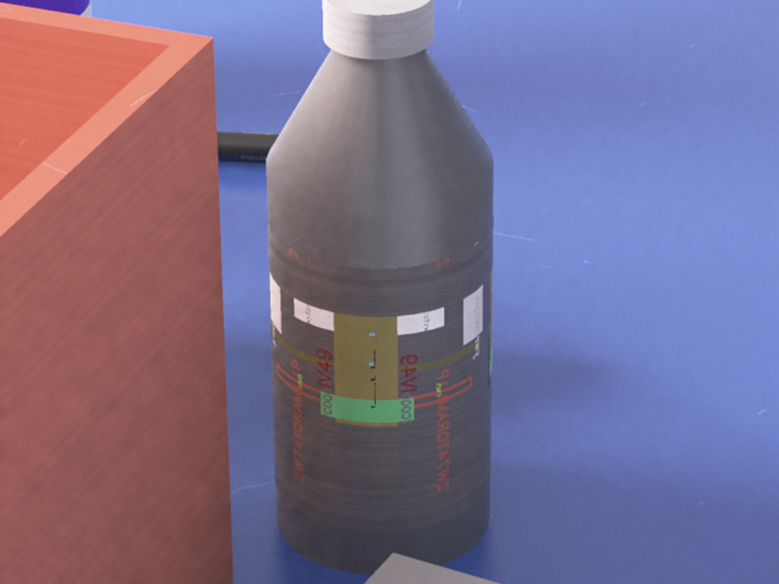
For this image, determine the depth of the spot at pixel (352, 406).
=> About 34.6 inches
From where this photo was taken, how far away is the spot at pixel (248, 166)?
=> About 44.6 inches
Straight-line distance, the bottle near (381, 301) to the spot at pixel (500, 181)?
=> About 10.5 inches
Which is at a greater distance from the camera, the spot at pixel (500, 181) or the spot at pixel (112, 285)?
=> The spot at pixel (500, 181)
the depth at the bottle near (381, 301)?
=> About 33.9 inches
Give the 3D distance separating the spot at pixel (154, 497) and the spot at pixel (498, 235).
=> About 10.9 inches
